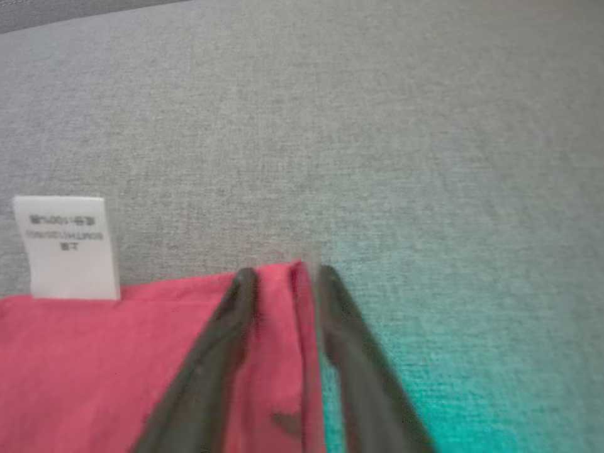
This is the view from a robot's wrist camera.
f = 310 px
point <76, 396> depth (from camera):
7.7 cm
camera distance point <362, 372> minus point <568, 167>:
-6.1 cm
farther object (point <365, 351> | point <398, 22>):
Point <398, 22>
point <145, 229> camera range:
10.9 cm
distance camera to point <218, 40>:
17.0 cm
